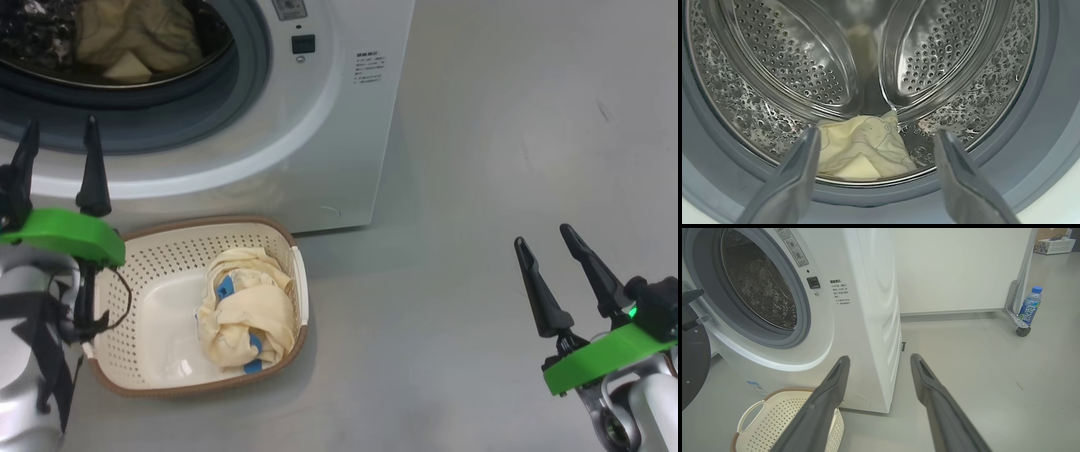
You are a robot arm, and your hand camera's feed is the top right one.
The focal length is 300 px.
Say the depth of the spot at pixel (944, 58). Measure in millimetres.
roughly 567 mm
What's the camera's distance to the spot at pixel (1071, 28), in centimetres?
roughly 19.1 cm
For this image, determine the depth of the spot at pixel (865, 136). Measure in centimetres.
roughly 44.6 cm
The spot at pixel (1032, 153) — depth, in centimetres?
roughly 24.2 cm
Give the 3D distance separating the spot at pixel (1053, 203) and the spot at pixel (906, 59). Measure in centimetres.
roughly 36.1 cm
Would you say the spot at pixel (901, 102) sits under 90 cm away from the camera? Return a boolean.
true
